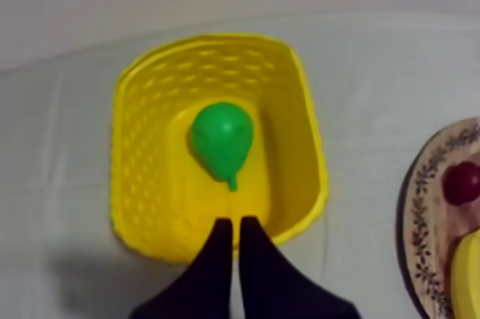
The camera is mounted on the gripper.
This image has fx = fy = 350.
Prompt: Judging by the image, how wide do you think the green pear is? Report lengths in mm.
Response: 70mm

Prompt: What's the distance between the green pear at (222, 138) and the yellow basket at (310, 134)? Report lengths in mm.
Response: 103mm

